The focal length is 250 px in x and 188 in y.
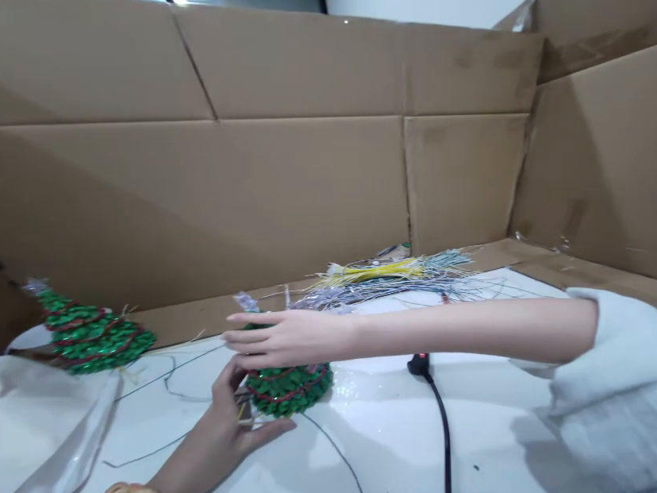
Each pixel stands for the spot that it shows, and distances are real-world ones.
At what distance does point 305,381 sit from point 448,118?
687mm

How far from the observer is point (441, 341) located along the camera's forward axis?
6.88 inches

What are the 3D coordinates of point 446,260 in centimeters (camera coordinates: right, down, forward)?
(31.0, 4.7, 60.4)

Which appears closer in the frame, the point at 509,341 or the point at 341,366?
the point at 509,341

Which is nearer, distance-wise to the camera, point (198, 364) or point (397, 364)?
point (397, 364)

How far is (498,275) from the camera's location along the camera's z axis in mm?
499

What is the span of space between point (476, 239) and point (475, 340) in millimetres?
638

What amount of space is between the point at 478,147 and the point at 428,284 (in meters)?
0.46

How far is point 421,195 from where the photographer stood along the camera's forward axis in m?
0.61

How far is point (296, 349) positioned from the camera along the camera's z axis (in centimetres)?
21.5

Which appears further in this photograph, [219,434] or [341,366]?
[341,366]

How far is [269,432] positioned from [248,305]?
0.18 meters

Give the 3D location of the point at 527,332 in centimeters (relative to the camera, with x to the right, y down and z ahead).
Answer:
(14.6, 8.4, 15.2)

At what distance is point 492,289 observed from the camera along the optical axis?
446 mm

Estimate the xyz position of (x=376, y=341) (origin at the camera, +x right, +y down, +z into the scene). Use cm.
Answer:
(3.9, 10.4, 19.3)

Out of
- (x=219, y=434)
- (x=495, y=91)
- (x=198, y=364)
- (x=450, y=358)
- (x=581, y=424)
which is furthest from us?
(x=495, y=91)

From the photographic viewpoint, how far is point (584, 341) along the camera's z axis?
13.7 cm

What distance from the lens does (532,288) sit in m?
0.42

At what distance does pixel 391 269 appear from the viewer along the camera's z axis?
0.57 m

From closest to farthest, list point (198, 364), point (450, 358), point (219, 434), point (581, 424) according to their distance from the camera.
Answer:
point (581, 424)
point (219, 434)
point (450, 358)
point (198, 364)

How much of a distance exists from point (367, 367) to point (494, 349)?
0.695 ft

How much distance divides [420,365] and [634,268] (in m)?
0.55

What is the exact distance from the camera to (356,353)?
7.85 inches
